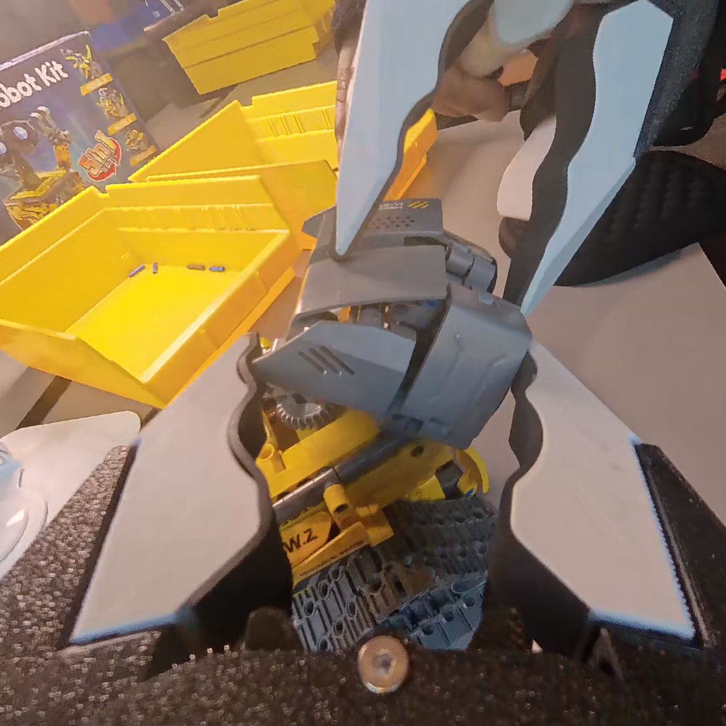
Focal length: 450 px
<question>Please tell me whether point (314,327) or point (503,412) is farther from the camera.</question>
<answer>Point (503,412)</answer>
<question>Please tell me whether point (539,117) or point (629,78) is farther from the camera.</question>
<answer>Point (539,117)</answer>
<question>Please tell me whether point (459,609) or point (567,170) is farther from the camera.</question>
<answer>Point (459,609)</answer>
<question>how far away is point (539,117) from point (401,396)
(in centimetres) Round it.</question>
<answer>12 cm</answer>
